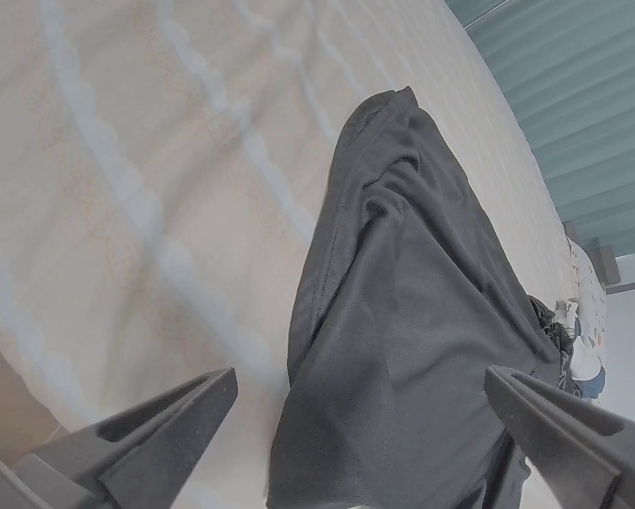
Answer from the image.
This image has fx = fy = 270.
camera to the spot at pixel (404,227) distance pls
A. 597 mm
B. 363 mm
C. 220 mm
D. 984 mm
C
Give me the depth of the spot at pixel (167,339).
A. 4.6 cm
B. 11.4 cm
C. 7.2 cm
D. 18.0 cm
B
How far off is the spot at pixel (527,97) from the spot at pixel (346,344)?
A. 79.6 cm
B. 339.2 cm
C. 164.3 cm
C
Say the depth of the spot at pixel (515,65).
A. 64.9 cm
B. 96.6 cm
B
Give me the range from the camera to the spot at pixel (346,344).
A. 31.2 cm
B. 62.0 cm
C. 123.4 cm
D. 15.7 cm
D
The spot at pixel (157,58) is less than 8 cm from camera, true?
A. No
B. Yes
A
